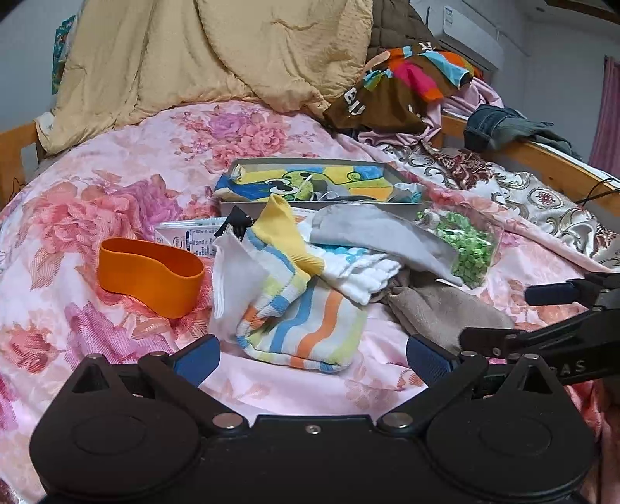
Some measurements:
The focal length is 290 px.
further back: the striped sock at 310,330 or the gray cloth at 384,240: the gray cloth
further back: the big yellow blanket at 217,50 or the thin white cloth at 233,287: the big yellow blanket
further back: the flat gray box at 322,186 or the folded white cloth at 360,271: the flat gray box
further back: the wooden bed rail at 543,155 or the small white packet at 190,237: the wooden bed rail
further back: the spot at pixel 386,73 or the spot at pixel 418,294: the spot at pixel 386,73
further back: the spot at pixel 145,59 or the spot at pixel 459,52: the spot at pixel 459,52
